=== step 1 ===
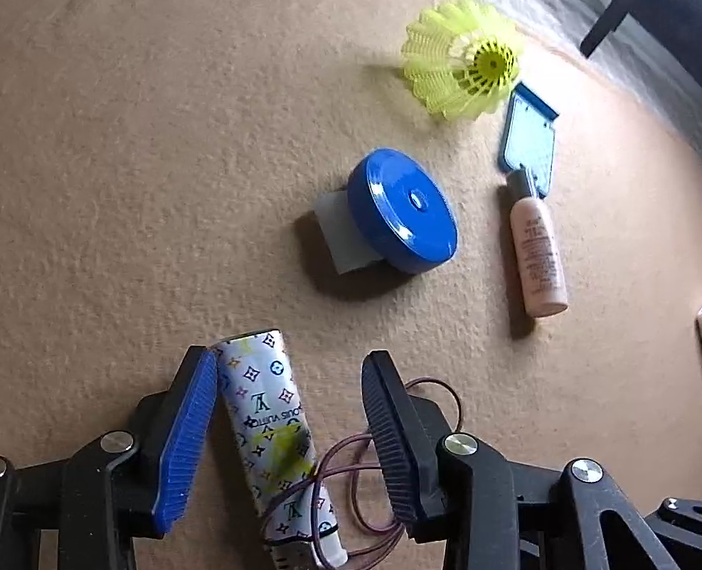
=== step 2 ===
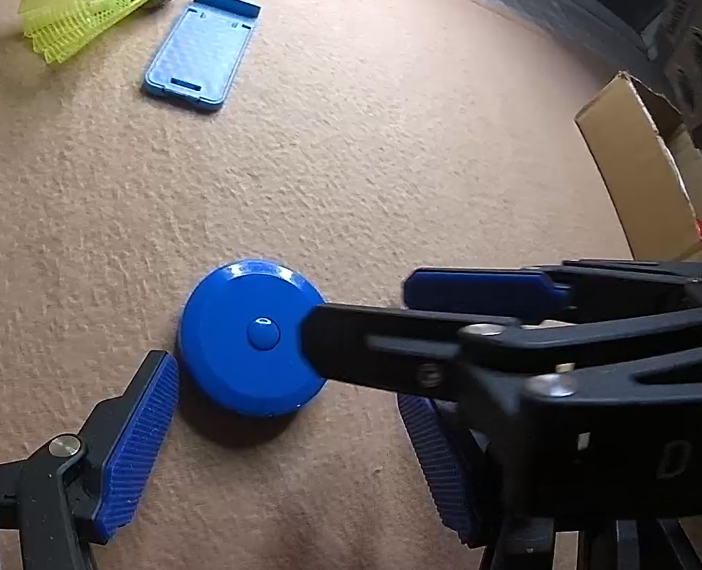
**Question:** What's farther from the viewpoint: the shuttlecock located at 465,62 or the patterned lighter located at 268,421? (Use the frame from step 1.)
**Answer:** The shuttlecock.

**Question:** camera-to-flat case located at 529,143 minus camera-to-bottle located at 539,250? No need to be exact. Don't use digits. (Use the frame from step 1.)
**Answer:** Four centimetres.

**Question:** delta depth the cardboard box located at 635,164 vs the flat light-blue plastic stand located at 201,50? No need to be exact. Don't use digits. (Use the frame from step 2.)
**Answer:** Ten centimetres.

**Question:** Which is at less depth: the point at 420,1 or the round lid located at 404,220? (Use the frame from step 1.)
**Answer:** The round lid located at 404,220.

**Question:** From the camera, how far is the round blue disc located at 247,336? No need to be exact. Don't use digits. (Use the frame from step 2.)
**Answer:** Thirteen centimetres.

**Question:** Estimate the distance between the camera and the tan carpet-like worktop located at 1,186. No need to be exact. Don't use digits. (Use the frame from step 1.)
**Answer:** Twelve centimetres.

